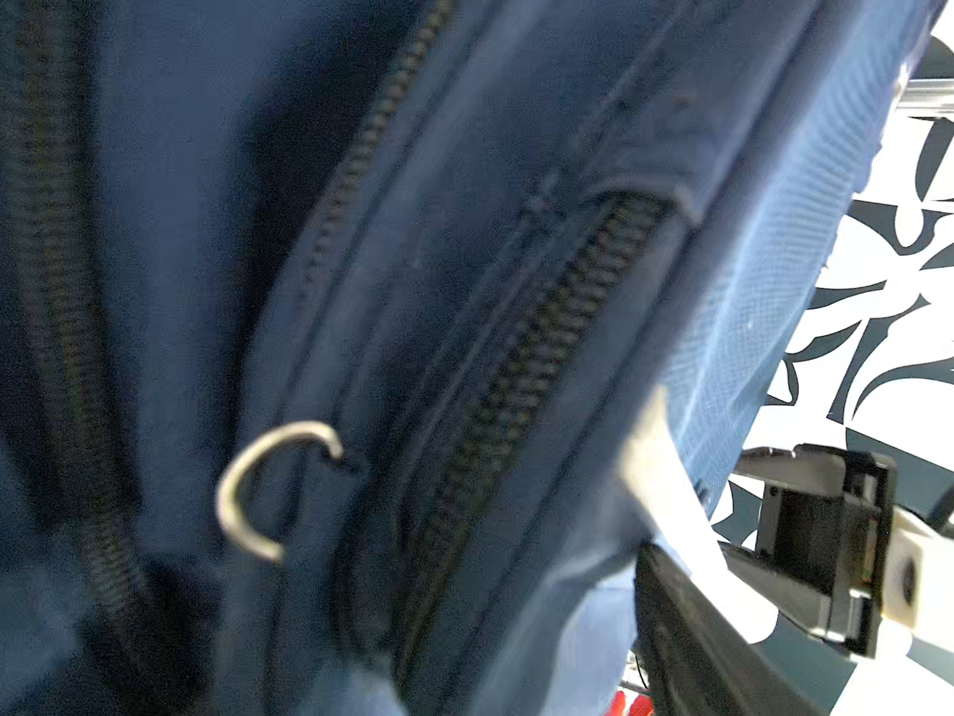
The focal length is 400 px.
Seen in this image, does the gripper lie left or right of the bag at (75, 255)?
right
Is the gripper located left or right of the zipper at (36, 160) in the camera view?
right
